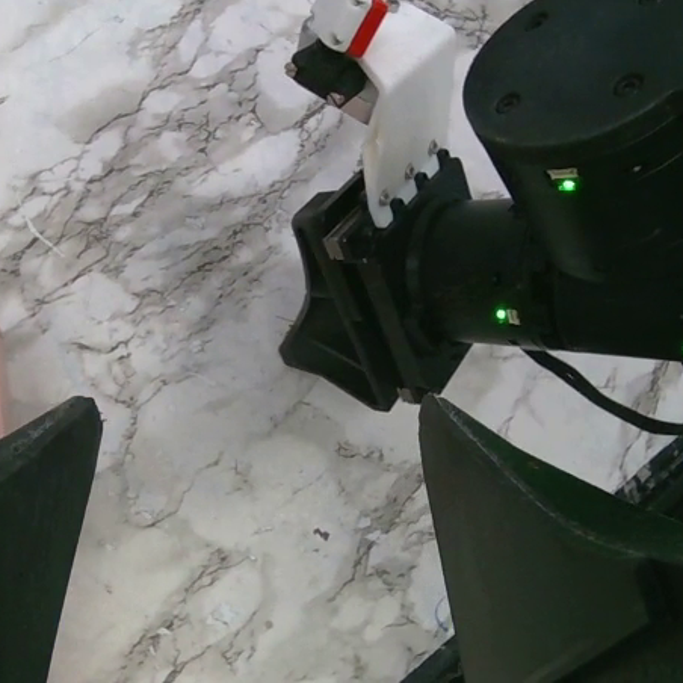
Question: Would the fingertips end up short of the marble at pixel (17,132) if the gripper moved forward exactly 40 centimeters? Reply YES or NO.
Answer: NO

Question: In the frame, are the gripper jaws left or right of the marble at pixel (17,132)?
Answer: right

